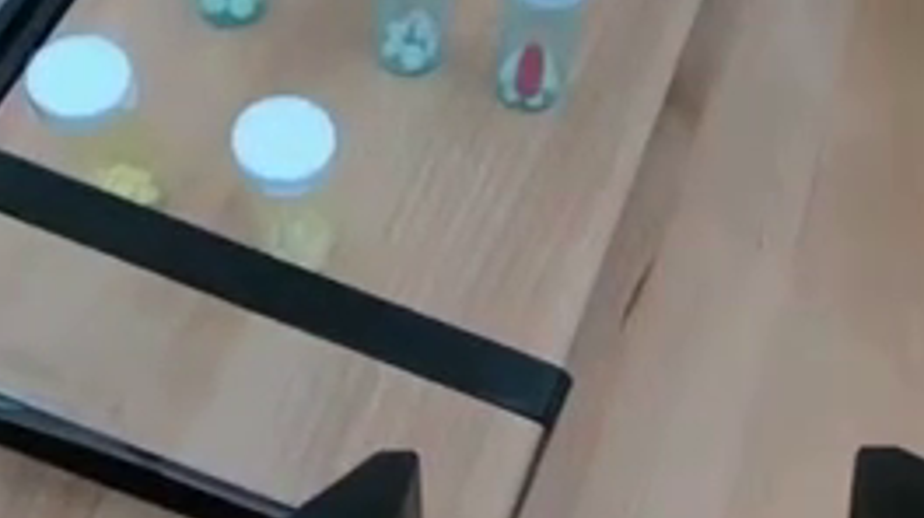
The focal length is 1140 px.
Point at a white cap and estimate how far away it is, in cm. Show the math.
Pixel: (285, 127)
Edge pixels: (232, 145), (334, 145)
Size in pixels = 334 - 232 = 102 px
Real size ≈ 2.6 cm
Depth = focal length · real size / size in pixels = 1140 · 2.6 / 102 = 29.1 cm
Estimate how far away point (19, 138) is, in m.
0.35
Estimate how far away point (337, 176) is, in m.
0.37
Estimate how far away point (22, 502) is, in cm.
35.6
